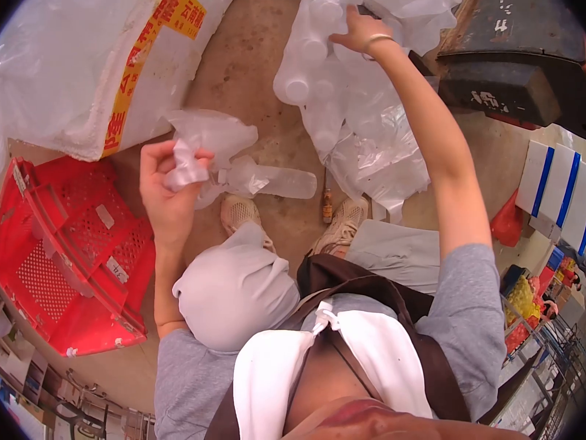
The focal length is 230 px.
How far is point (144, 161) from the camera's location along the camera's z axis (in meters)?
0.182

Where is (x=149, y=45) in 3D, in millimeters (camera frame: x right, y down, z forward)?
(-166, -200, 159)

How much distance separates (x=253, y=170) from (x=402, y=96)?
0.333m

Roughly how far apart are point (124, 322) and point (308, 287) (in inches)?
13.27

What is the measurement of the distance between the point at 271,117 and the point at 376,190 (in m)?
0.348

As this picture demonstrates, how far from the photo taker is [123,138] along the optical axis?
0.220m

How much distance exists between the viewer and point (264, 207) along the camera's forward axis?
585 millimetres

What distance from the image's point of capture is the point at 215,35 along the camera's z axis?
354 mm

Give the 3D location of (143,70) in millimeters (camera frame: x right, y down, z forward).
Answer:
(-184, -181, 183)

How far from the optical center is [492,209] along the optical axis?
726 millimetres

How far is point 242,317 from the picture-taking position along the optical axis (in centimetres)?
19.0

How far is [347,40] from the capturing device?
24.8cm

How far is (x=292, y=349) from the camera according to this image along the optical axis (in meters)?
0.158

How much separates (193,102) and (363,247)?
19.81 inches

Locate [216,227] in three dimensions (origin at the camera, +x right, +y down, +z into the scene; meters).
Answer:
(-0.201, 0.019, 0.567)

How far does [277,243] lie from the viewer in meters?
0.641

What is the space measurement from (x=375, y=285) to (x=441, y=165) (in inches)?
6.87

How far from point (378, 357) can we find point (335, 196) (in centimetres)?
50.8
